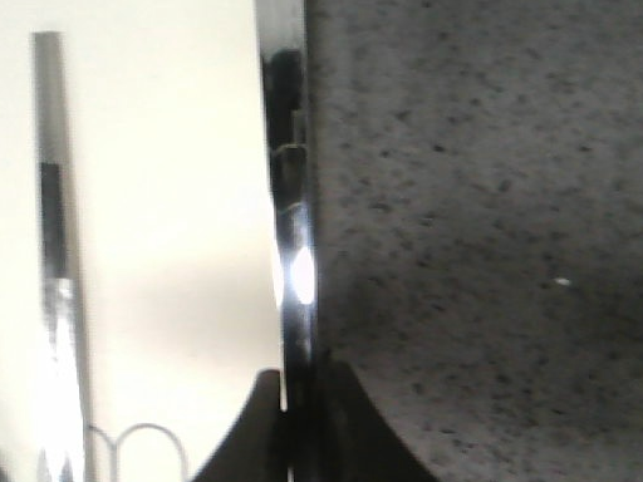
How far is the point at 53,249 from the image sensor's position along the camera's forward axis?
0.191m

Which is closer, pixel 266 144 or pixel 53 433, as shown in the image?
pixel 266 144

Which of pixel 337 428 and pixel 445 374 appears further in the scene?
pixel 445 374

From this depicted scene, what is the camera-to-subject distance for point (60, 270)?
7.54 inches

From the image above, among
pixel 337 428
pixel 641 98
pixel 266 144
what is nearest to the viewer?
pixel 337 428

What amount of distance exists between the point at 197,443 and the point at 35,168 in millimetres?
100

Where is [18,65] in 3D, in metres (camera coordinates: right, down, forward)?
(-0.095, -0.055, 0.192)

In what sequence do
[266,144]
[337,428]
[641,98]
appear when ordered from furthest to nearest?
[641,98]
[266,144]
[337,428]

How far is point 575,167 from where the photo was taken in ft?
0.604

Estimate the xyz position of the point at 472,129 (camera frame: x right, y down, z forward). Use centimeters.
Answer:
(4.5, -3.3, 18.6)

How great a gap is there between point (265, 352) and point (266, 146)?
9.0 centimetres

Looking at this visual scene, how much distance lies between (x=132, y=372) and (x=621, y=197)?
0.508ft

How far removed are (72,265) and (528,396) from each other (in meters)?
0.144

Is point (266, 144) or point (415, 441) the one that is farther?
point (415, 441)

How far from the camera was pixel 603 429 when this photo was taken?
0.184 metres

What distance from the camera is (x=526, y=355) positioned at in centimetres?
18.5

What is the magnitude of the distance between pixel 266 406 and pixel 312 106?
114 mm

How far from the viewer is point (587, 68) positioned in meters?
0.184

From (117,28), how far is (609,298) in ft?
0.550

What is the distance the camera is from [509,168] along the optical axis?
185 millimetres

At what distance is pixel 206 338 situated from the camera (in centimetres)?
19.0

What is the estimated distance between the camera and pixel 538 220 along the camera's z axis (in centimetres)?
18.5

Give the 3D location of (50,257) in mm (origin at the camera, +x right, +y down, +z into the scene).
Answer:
(-85, 5, 191)
